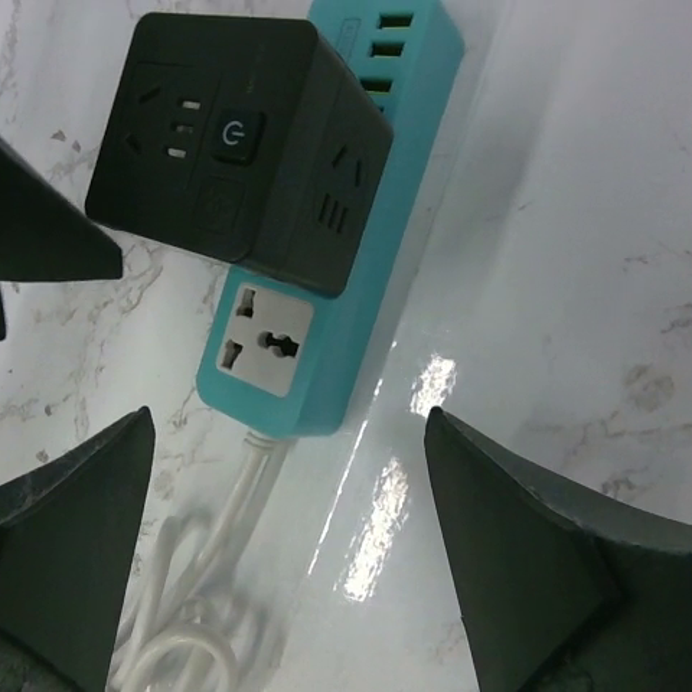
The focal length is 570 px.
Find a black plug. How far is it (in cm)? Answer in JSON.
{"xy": [245, 147], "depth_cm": 13.3}
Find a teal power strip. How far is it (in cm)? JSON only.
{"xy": [353, 25], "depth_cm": 19.0}
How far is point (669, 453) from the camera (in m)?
0.157
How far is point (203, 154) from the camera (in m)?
0.139
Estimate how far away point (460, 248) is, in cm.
19.4
